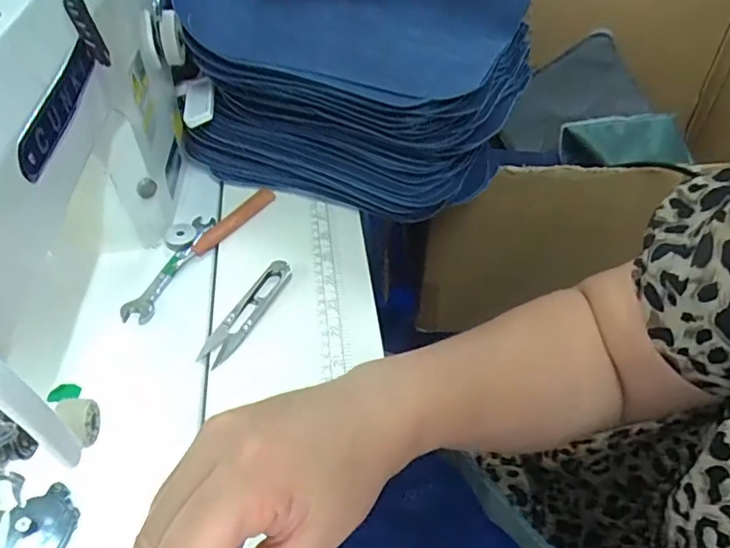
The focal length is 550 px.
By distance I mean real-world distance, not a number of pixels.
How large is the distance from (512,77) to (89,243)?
41.5cm

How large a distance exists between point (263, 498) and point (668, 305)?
0.23 metres

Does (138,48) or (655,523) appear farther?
(138,48)

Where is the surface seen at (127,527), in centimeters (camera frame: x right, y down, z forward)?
(-13.2, 14.0, 30.5)

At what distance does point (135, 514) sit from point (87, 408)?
12.9cm

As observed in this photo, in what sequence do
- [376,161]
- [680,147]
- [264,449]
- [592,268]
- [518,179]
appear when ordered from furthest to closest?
1. [680,147]
2. [592,268]
3. [518,179]
4. [376,161]
5. [264,449]

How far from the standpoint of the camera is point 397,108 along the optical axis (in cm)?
42.9

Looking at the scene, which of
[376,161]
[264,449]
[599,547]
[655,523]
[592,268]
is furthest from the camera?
[592,268]

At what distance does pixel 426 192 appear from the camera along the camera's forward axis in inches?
18.64

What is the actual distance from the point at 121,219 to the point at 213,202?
9.8 cm

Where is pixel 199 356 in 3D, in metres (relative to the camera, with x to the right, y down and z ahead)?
(-0.116, 0.058, 0.389)

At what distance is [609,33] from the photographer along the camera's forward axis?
985 millimetres

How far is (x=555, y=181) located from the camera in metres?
0.55

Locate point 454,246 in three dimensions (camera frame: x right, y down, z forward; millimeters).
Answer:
(101, -32, 627)

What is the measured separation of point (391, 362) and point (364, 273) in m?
0.18

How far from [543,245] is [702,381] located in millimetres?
333

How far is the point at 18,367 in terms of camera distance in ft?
1.17

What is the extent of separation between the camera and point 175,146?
51.5cm

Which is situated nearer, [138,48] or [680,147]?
[138,48]

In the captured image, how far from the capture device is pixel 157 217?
46.2 cm

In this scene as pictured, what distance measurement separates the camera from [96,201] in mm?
402

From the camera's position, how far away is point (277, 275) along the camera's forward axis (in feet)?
1.45
